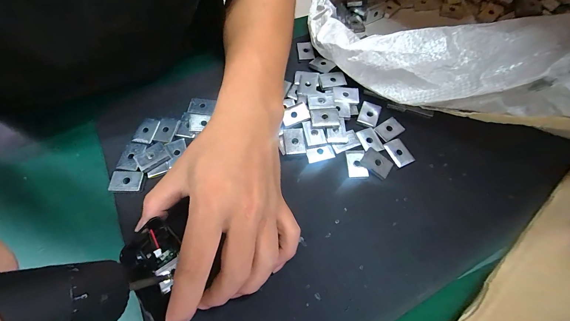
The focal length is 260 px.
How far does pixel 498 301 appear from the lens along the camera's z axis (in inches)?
7.72

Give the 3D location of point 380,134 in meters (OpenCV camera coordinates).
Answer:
(0.098, -0.027, 0.264)

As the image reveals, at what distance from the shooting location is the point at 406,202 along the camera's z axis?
0.782 feet

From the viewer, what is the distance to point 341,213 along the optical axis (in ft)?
0.766

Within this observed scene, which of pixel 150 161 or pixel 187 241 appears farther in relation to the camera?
pixel 150 161

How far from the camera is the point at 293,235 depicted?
0.661 feet

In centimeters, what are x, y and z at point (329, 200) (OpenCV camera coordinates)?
(4.1, 3.7, 23.9)

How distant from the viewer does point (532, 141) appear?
0.873 ft

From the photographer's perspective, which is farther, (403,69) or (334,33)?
(334,33)

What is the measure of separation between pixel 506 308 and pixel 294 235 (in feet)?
0.548

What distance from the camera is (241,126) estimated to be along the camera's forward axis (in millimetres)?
195

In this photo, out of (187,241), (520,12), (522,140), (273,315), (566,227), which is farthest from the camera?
(520,12)

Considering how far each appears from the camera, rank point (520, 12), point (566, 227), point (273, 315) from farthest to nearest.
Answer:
point (520, 12), point (566, 227), point (273, 315)

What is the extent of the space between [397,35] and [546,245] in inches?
8.56

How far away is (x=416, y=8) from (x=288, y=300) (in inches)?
15.97

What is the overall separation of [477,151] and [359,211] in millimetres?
142

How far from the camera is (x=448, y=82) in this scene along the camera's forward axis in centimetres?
23.4

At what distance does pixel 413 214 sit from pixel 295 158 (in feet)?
0.386

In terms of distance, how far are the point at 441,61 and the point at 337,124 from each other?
106mm

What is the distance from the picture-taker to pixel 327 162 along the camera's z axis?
0.251 metres

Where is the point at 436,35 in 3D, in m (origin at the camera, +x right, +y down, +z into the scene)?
(0.136, -0.112, 0.233)

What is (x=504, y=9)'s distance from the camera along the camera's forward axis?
35.9cm
